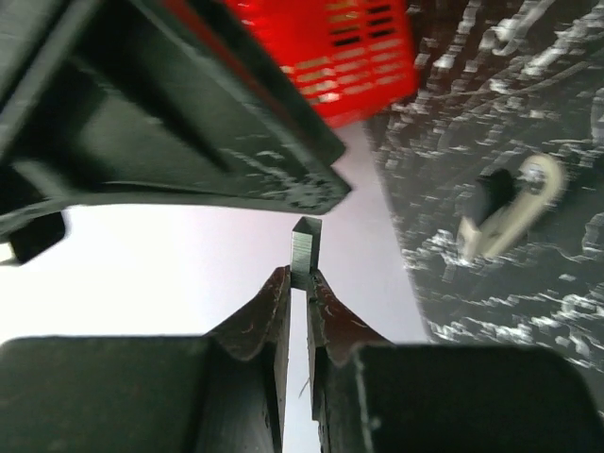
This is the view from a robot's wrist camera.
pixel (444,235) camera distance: 52.8cm.
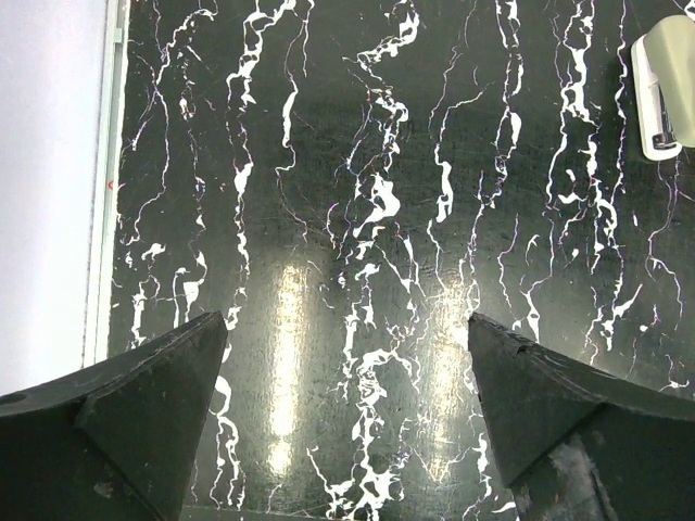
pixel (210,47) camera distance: 36.9cm.
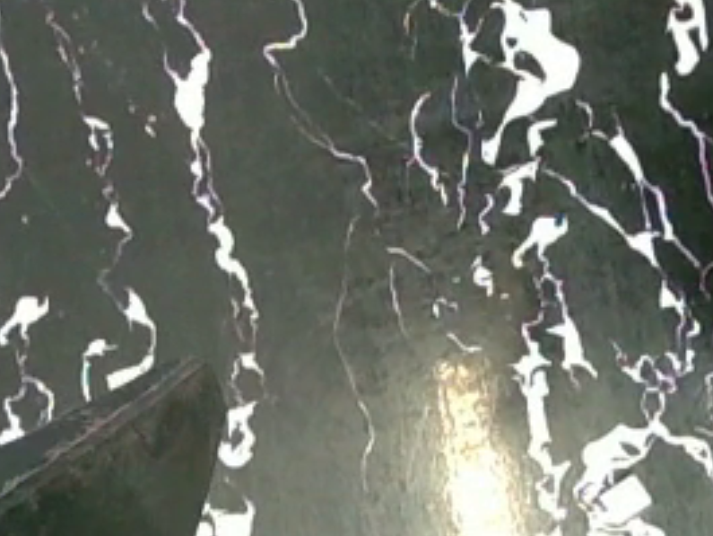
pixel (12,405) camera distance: 40.5cm.
